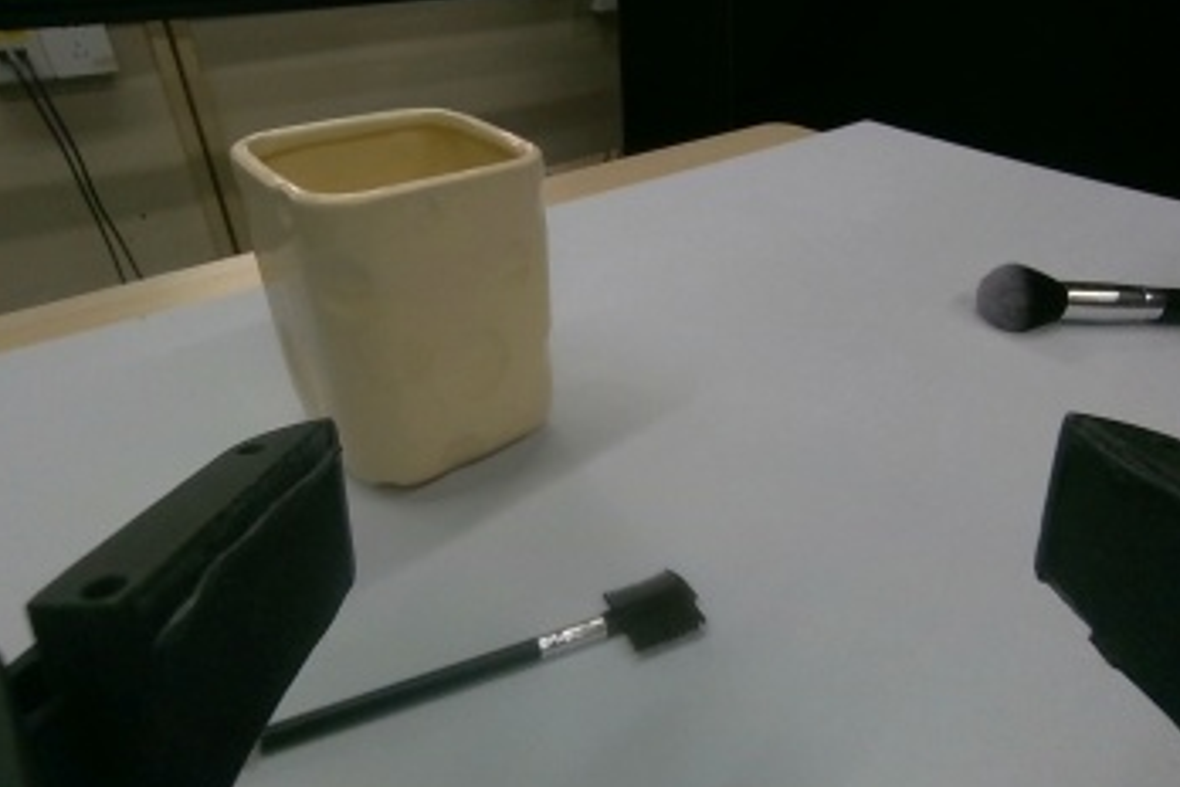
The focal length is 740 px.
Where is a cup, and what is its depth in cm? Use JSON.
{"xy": [388, 195], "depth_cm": 20.0}
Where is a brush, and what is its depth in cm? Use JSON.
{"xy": [652, 612], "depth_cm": 22.0}
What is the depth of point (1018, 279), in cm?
35.8
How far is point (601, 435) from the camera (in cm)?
29.2
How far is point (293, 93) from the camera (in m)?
1.370
